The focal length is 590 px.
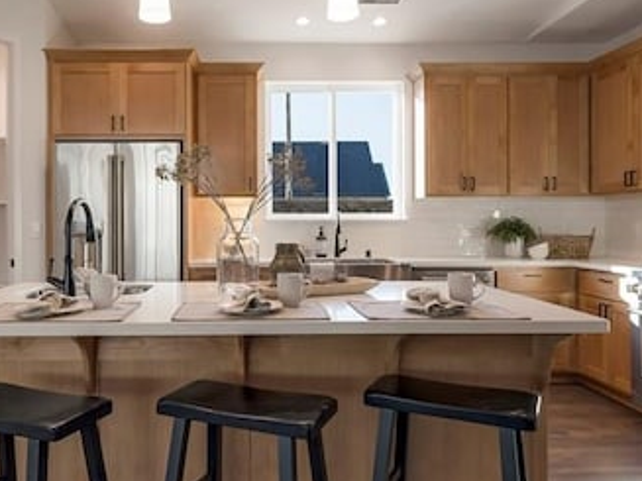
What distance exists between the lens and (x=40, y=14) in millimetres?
3971

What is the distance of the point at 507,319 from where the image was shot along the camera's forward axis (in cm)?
179

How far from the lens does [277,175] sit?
231cm

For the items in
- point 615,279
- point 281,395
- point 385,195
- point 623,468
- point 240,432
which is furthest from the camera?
point 385,195

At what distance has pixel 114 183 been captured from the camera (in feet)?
13.4

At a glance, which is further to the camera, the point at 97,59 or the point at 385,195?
the point at 385,195

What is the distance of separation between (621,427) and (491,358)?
2118mm

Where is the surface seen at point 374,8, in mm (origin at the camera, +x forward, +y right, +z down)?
(4341, 370, -1703)

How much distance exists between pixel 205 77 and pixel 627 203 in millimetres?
3492

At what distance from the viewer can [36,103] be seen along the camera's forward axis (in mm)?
4006

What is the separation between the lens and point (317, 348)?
76.5 inches

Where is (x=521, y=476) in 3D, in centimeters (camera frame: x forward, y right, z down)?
(163, 51, 61)

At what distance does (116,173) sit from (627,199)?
3968 mm

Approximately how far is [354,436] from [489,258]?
3.39 metres

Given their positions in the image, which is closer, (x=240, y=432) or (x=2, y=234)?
(x=240, y=432)

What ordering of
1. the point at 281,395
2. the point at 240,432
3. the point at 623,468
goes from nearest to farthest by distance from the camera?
1. the point at 281,395
2. the point at 240,432
3. the point at 623,468

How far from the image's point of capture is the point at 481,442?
2022 millimetres

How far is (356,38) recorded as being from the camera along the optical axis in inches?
197

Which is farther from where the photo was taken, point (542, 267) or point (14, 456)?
point (542, 267)

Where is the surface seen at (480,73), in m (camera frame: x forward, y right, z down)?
(4.83, 1.24, -1.34)

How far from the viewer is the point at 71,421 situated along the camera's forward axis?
1.42m

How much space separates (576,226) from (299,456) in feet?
13.2

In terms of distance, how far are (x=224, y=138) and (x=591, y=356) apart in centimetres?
307
